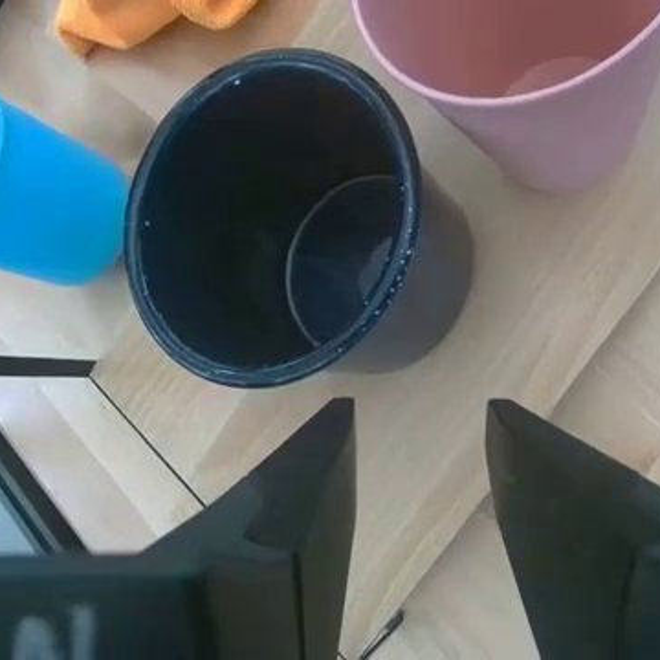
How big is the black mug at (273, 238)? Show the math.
Physical span ≈ 10.6 cm
Edge pixels: (273, 50), (273, 385)
Apparent span = 385 − 50 = 335 px
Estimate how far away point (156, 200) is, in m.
0.199
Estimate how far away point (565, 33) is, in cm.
22.6
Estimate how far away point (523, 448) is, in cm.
8.7
